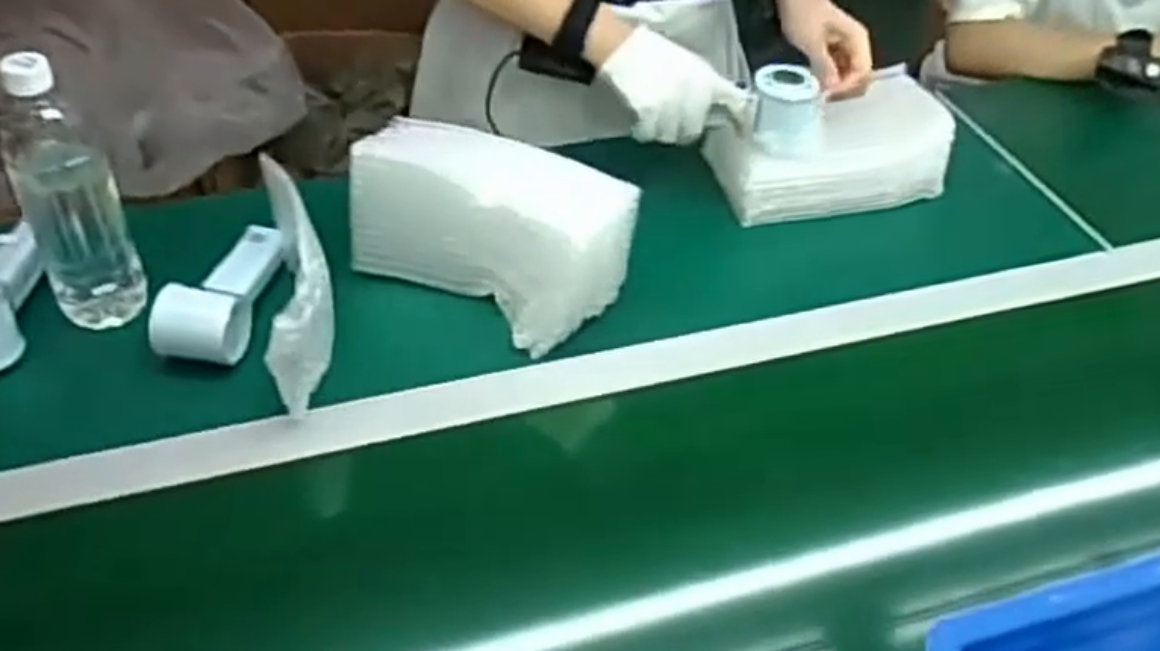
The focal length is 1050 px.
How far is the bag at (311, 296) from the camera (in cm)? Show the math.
Endpoints: (285, 170), (291, 418)
Actual size ≈ 18.4 cm
Apparent size = √((291 - 285)² + (418 - 170)²) = 248 px
Depth = focal length × actual size / apparent size = 1050 × 18.4 / 248 = 77.9 cm
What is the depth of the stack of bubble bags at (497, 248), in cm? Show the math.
Endpoints: (350, 166), (626, 276)
Actual size ≈ 23.7 cm
Apparent size = √((626 - 350)² + (276 - 166)²) = 297 px
Depth = focal length × actual size / apparent size = 1050 × 23.7 / 297 = 83.8 cm
